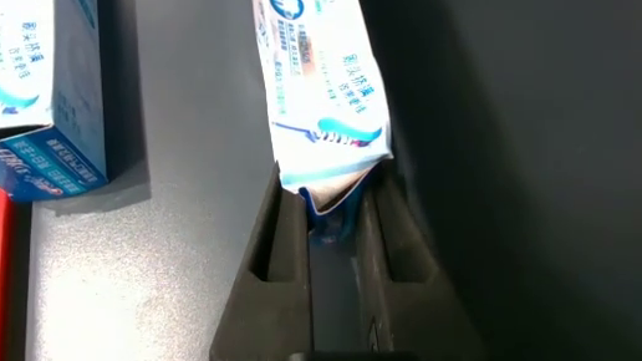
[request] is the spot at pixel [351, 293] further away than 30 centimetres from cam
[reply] No.
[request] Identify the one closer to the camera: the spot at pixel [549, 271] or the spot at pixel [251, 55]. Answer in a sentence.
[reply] Comparing the spot at pixel [549, 271] and the spot at pixel [251, 55], the smaller distance from the camera belongs to the spot at pixel [549, 271].
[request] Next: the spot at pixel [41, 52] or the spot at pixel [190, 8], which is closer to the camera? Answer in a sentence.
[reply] Between the spot at pixel [190, 8] and the spot at pixel [41, 52], the nearer to the camera turns out to be the spot at pixel [41, 52].
